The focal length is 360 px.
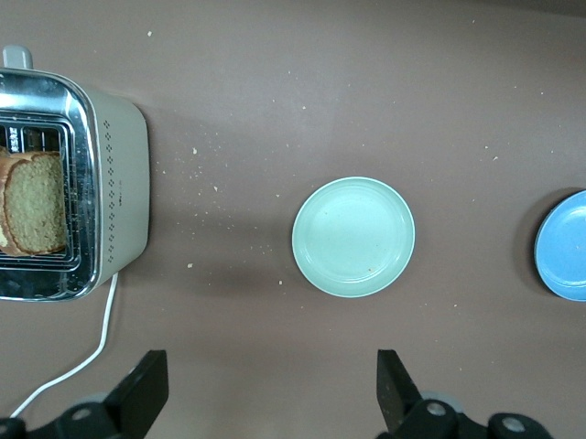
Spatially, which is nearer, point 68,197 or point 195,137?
point 68,197

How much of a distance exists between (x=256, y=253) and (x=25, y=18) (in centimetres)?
47.1

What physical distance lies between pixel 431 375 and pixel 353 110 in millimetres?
493

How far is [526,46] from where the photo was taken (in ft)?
1.79

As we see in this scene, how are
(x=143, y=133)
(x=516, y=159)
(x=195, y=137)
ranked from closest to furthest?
(x=143, y=133) → (x=195, y=137) → (x=516, y=159)

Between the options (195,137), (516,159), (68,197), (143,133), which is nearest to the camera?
(68,197)

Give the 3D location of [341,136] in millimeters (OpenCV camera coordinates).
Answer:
(72, -136, 556)

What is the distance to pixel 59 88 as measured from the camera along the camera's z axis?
0.35 m

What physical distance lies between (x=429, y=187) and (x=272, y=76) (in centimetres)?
30.5

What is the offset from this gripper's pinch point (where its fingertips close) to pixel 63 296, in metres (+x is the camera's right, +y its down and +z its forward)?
(-0.250, 0.020, 0.230)

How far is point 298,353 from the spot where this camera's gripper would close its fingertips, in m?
0.49

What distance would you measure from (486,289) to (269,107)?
484 millimetres

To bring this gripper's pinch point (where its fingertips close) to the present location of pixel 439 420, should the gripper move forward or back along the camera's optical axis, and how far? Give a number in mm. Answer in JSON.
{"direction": "back", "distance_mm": 66}

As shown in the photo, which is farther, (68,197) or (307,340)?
(307,340)

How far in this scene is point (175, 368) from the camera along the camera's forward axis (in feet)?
2.01

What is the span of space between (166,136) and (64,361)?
421 mm

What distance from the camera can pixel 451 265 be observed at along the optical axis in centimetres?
60.8

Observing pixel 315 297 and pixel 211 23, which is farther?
pixel 315 297

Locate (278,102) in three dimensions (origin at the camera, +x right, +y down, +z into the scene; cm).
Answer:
(-2.6, -18.4, 54.0)

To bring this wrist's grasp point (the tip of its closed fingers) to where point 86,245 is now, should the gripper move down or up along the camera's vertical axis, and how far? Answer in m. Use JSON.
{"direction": "up", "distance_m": 0.038}

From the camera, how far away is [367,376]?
64.0 cm

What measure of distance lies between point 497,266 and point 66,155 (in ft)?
2.15

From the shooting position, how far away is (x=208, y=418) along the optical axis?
0.64 metres

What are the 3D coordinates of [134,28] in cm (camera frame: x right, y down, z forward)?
(-23.4, -28.2, 50.8)

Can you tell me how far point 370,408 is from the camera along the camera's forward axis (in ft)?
2.15

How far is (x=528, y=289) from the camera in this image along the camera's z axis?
626mm

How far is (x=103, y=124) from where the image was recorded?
0.39 meters
